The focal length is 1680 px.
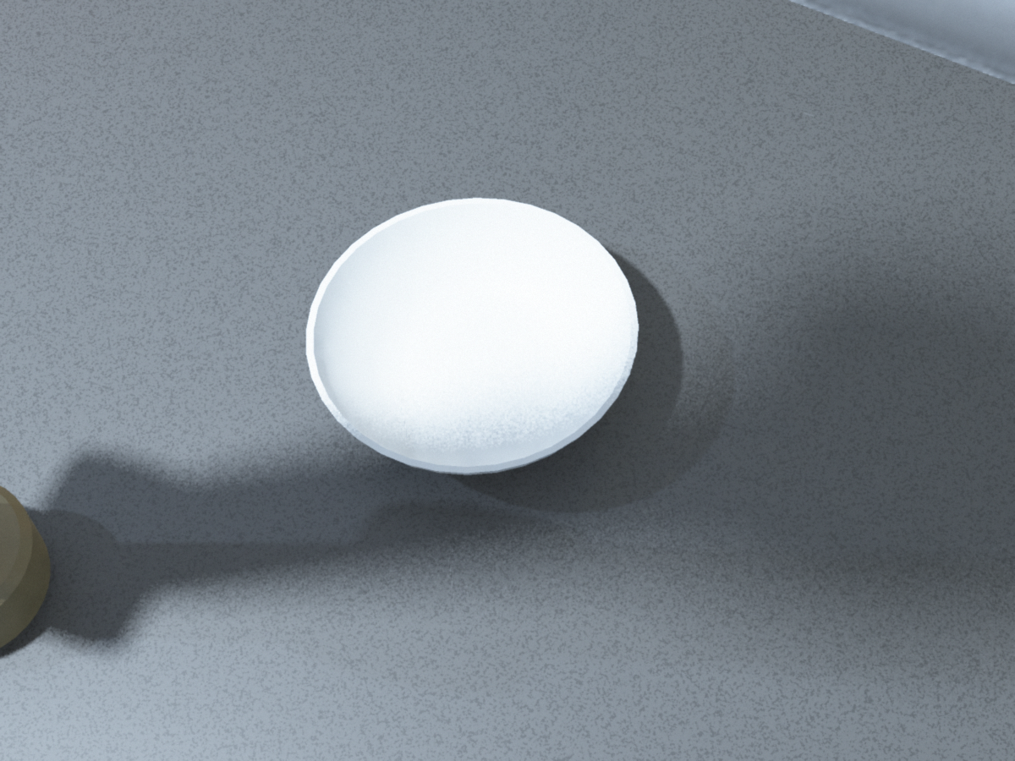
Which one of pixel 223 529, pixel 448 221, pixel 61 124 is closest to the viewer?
pixel 223 529

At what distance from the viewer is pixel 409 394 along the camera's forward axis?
75.3 cm

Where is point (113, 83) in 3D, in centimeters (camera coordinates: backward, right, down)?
(-87.0, -20.4, -15.4)

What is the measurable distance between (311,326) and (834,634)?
10.20 inches

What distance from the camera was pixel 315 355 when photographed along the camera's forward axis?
0.731 metres

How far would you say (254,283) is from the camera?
79.6 centimetres

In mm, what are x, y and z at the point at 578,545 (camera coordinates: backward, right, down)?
(-713, 30, 70)

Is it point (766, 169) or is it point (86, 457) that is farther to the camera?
point (766, 169)

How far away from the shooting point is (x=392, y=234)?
768mm

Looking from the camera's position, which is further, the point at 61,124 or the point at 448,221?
the point at 61,124

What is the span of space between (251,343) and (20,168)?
167 mm

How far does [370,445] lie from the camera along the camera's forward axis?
2.306ft

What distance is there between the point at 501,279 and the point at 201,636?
0.214 meters

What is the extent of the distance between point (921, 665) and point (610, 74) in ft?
1.134

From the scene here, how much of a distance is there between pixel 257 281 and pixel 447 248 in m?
0.094

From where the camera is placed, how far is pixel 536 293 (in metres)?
0.775

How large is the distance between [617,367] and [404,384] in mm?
98

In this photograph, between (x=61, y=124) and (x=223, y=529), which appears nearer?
(x=223, y=529)

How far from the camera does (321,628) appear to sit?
0.697 metres

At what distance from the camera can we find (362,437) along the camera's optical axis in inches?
27.76

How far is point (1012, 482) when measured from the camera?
720 millimetres

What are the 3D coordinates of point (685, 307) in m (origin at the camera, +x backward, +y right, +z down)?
(-0.777, 0.082, -0.034)

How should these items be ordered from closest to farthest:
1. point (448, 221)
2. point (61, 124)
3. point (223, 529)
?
point (223, 529)
point (448, 221)
point (61, 124)
